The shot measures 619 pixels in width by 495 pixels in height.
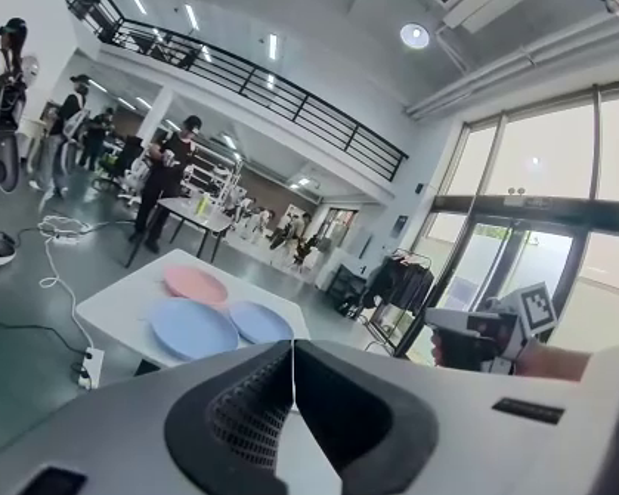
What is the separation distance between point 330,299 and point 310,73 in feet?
16.941

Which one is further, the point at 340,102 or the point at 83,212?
the point at 340,102

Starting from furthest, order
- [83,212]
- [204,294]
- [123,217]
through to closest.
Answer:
1. [123,217]
2. [83,212]
3. [204,294]

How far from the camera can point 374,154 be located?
4810 millimetres

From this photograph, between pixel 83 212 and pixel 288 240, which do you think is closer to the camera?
pixel 83 212

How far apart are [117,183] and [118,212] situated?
126.1 centimetres

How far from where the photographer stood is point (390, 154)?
4821mm

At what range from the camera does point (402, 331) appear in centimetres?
346.8

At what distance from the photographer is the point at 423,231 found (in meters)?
4.011

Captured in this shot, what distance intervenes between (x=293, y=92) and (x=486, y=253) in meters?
4.688

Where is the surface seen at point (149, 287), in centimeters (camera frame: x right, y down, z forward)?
(-50.9, 13.7, 61.5)

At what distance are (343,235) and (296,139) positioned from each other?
2490 mm

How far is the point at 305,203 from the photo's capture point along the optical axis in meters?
6.237

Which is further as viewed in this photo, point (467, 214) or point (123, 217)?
point (467, 214)

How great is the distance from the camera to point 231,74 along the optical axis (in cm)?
389.6

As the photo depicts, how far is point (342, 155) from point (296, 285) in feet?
9.312

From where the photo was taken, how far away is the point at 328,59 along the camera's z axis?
4322 mm

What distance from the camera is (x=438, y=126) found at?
4251mm

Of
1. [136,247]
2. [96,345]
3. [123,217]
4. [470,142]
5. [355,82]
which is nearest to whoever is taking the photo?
[96,345]

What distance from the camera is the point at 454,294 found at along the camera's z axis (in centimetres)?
287.1

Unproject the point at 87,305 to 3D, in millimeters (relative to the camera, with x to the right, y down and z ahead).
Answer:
(-521, 149, 383)

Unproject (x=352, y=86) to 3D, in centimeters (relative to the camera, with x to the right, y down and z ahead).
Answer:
(108.4, -378.0, 453.3)

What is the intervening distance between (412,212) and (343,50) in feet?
13.458
